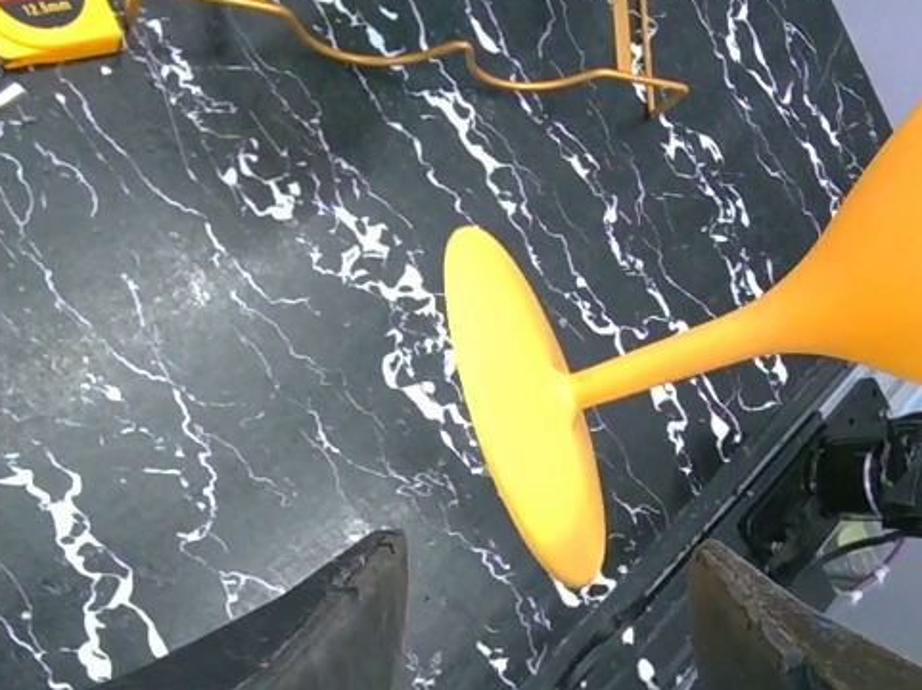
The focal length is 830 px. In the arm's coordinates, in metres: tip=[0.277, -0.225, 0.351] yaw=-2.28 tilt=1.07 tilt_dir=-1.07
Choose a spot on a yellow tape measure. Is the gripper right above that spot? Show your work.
Yellow tape measure: pixel (37, 29)
Going straight down, the gripper lands at: (197, 533)
Error right in the picture ≈ -0.084 m
Error up in the picture ≈ 0.233 m
Picture right, in the arm's axes = (cos(yaw), sin(yaw)) = (cos(-2.28), sin(-2.28)) = (-0.651, -0.759)
Picture up, in the arm's axes = (-sin(yaw), cos(yaw)) = (0.759, -0.651)
Move = error right × picture right + error up × picture up = -0.084 × (-0.651, -0.759) + 0.233 × (0.759, -0.651) = (0.232, -0.088) m
New position = tip + move = (0.277, -0.225) + (0.232, -0.088) = (0.509, -0.313) m
Length of the move = √(0.232² + (-0.088)²) = 0.248 m
Lined up (within 0.02 m)? 0.248 ≥ 0.02, so no
